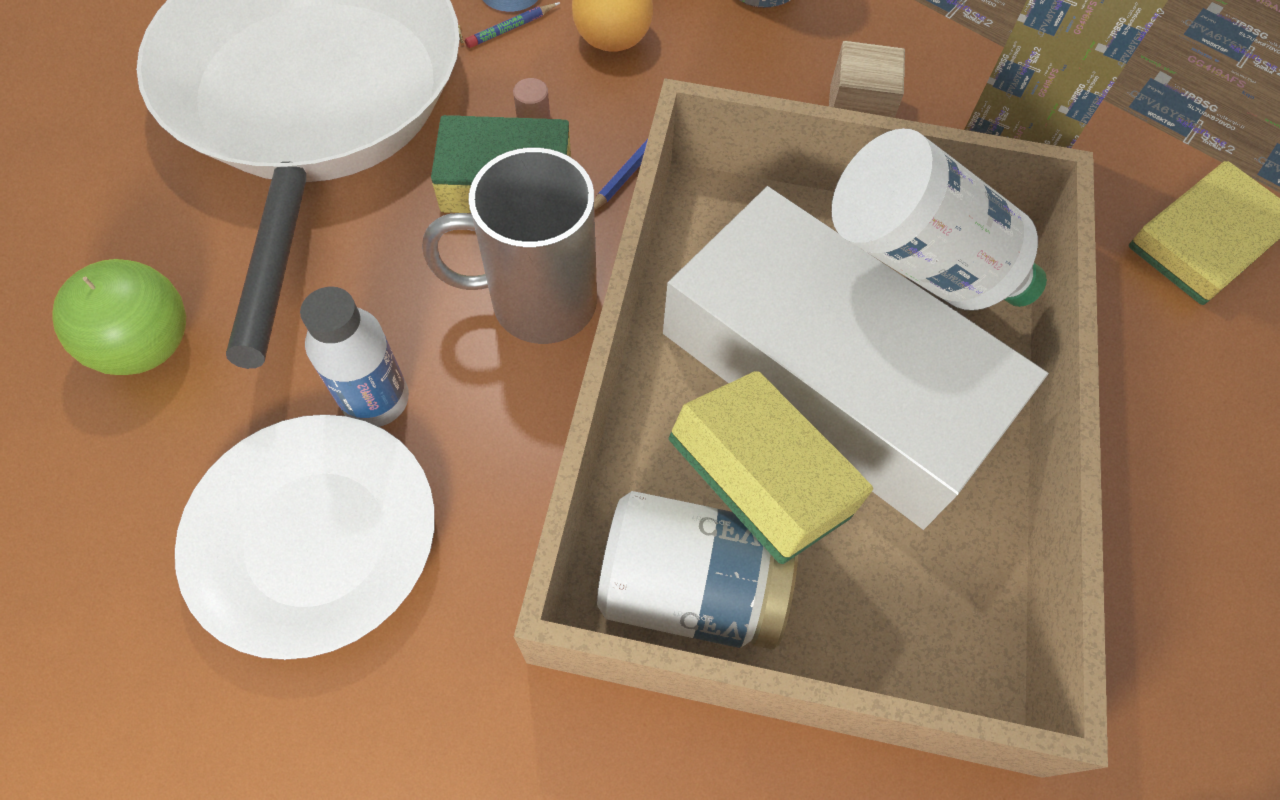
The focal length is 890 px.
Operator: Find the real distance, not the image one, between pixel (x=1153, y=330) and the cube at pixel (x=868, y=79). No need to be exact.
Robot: Looks like 276 mm.
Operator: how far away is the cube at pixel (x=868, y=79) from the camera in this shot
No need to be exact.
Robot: The cube at pixel (x=868, y=79) sits about 676 mm away.
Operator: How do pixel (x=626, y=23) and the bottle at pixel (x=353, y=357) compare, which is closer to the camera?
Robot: Going with the bottle at pixel (x=353, y=357).
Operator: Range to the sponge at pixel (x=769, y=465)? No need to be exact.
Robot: About 480 mm from the camera.
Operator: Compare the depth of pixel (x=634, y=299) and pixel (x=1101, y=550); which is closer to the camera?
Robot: Looks like pixel (x=1101, y=550).
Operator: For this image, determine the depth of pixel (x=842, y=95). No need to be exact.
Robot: About 682 mm.
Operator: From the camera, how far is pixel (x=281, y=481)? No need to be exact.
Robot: Looks like 567 mm.
